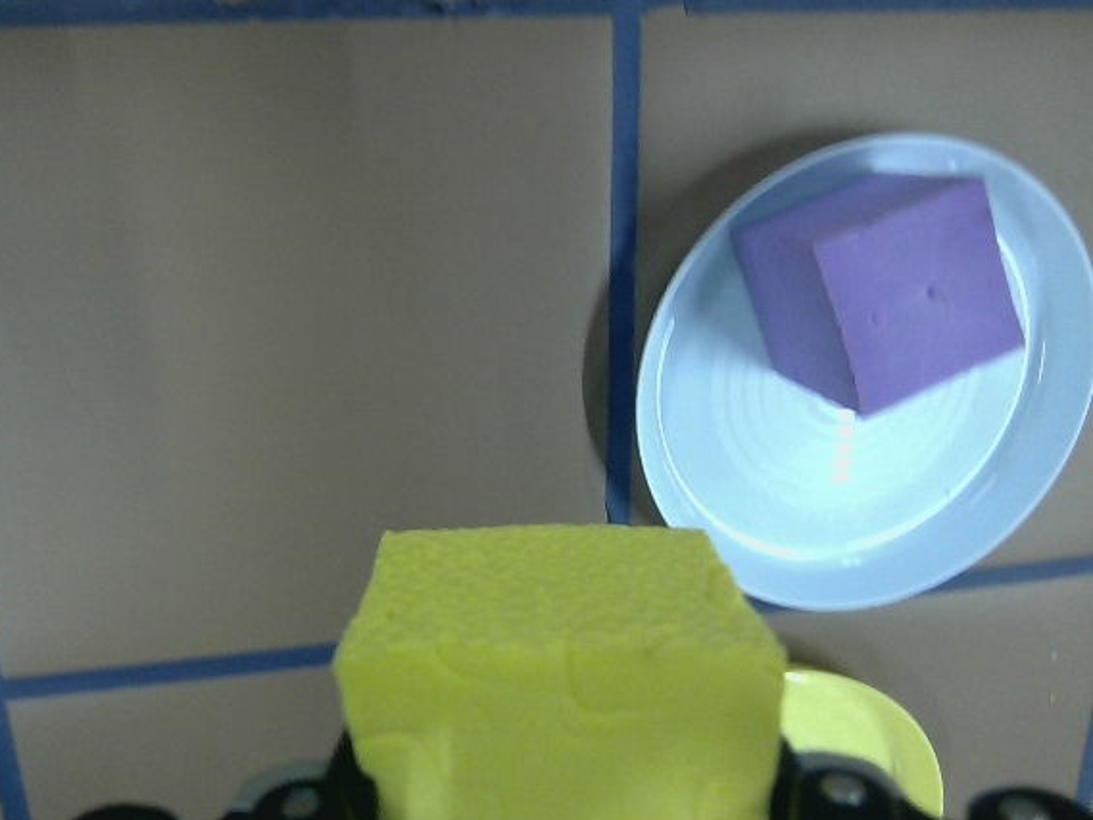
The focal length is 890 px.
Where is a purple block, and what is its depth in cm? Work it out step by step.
Position in the image: (876, 283)
Edges: (848, 185), (917, 393)
Span in pixels = √((917 - 848)² + (393 - 185)²) = 219 px
Physical span ≈ 7.6 cm
Depth = focal length × physical span / span in pixels = 890 × 7.6 / 219 = 30.9 cm
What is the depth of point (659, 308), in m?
0.33
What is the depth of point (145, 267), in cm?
30.6
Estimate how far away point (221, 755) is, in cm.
36.9
